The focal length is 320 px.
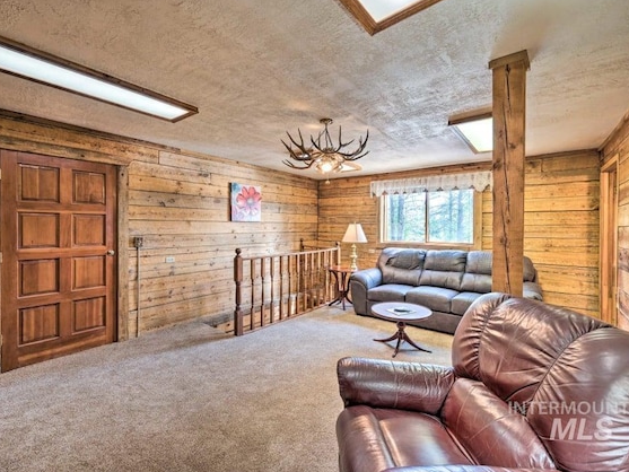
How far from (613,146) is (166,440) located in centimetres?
481

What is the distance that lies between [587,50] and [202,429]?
3.23 m

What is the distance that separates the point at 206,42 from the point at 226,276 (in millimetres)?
3539

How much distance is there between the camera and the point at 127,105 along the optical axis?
259cm

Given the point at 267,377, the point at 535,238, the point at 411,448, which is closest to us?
the point at 411,448

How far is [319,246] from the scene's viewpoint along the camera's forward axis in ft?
21.5

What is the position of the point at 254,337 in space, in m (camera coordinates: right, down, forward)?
(-0.71, 1.19, 3.72)

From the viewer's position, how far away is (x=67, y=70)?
1984mm

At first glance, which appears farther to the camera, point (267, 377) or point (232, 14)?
point (267, 377)

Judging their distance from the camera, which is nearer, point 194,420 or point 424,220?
point 194,420

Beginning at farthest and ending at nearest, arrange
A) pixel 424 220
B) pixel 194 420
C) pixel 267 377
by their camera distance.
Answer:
1. pixel 424 220
2. pixel 267 377
3. pixel 194 420

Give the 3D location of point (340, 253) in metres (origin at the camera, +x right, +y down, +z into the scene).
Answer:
(0.48, 0.33, 6.08)

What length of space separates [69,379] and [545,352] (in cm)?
336

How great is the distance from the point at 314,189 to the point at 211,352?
4.10m

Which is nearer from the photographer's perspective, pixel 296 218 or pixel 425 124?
pixel 425 124

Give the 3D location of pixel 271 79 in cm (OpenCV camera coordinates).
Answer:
(-30, -107, 217)

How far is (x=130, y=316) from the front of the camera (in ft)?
12.0

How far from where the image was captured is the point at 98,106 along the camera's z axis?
267 centimetres

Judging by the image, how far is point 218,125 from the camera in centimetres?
317

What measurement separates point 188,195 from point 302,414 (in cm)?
315

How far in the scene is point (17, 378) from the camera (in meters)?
2.63

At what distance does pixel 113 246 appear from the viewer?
11.6 ft

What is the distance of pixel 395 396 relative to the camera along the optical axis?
5.24ft
